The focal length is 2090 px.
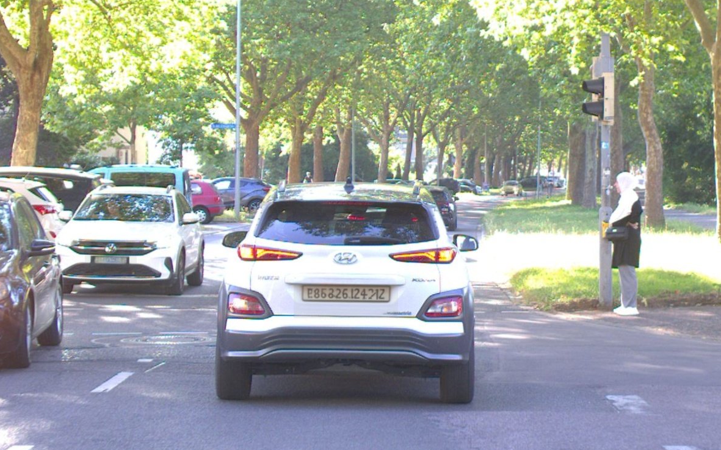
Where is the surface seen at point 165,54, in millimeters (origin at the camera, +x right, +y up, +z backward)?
(-4731, 4118, -50939)

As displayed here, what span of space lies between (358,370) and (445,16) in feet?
175

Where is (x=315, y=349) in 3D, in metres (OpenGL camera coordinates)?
(-0.29, -0.80, -13.61)

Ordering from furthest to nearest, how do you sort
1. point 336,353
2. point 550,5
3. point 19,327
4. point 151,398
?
point 550,5
point 19,327
point 151,398
point 336,353

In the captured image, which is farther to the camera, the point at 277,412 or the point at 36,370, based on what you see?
the point at 36,370

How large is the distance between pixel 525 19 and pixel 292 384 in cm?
3700

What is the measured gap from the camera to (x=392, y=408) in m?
14.6

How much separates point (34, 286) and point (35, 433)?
4.35 meters

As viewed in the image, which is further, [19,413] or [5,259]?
[5,259]

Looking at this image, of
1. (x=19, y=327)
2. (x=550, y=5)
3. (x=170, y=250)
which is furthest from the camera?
(x=550, y=5)

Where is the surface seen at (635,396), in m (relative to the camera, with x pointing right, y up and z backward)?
(2.07, -1.28, -15.71)

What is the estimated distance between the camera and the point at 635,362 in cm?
1863

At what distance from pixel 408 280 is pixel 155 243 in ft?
48.7

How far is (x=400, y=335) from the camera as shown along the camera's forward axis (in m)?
13.7

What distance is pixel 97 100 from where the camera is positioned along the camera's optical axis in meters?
50.7

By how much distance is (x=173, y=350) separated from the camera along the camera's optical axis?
19408mm

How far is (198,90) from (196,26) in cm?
946

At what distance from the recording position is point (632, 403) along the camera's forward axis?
1513 centimetres

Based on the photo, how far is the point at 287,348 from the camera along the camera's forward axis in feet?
44.9

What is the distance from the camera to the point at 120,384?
1597 cm

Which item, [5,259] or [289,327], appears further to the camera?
[5,259]

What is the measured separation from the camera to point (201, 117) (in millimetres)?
71449

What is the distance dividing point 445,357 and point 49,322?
5.01 metres
